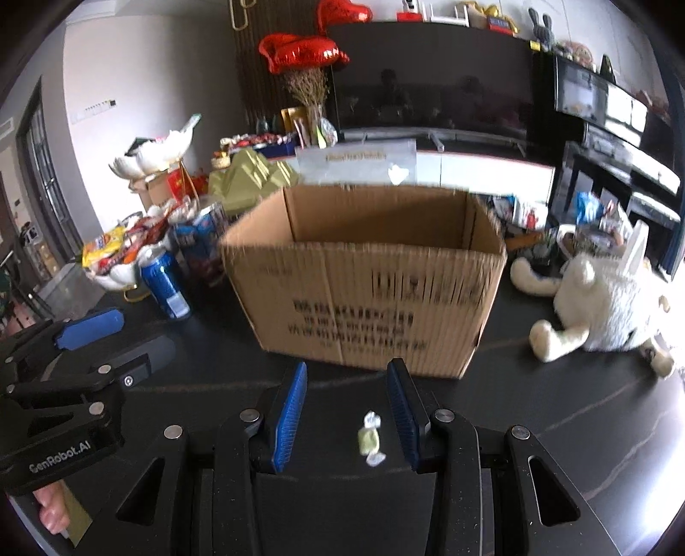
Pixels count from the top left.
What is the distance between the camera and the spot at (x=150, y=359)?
The camera sees the spot at (x=150, y=359) at a depth of 10.3 cm.
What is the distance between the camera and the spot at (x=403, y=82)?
The camera sees the spot at (x=403, y=82) at a depth of 107.8 cm.
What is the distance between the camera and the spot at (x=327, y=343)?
The camera sees the spot at (x=327, y=343) at a depth of 25.6 cm.
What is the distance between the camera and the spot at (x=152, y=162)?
The camera sees the spot at (x=152, y=162) at a depth of 34.4 cm.
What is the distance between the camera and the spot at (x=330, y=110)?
The camera sees the spot at (x=330, y=110) at a depth of 124.8 cm.
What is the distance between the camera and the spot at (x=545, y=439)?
The camera sees the spot at (x=545, y=439) at a depth of 18.0 cm.
